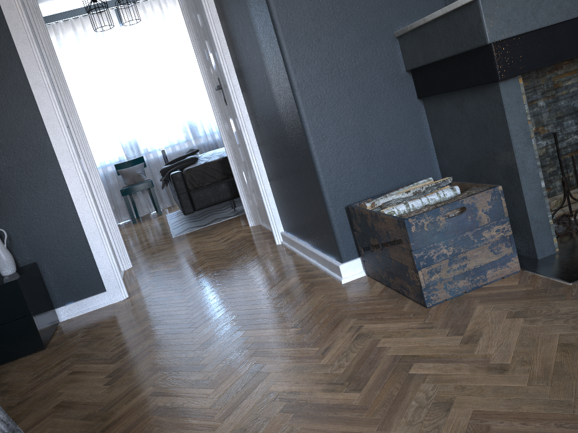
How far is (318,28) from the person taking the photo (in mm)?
2301

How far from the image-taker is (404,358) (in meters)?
1.61

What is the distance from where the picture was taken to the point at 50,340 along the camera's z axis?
289cm

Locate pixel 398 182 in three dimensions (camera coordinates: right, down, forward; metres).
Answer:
(0.49, -0.15, 2.46)

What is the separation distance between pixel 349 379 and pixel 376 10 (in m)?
1.57

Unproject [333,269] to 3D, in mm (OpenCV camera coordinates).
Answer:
(204, 245, 2533)

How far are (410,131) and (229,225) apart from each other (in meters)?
2.63

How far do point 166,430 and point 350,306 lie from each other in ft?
2.76

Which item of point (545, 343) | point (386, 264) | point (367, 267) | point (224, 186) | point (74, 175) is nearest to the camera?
point (545, 343)

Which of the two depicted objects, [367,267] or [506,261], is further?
[367,267]

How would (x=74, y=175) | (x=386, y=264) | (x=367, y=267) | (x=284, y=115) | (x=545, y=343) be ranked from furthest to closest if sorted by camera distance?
(x=74, y=175), (x=284, y=115), (x=367, y=267), (x=386, y=264), (x=545, y=343)

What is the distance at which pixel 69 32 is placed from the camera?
23.8 ft

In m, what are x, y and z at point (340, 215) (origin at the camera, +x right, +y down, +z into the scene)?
(0.22, -0.01, 2.41)

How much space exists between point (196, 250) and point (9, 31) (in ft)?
6.20

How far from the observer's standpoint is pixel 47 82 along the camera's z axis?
3.09 metres

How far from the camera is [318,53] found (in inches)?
91.0

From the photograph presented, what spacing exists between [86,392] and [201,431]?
73 cm

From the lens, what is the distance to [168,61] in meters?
7.56

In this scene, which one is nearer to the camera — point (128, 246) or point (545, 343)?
point (545, 343)

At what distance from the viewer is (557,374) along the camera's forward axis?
1.33 meters

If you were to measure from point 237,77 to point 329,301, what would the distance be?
1.67 metres

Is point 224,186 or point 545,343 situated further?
point 224,186

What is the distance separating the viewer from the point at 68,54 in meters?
7.28
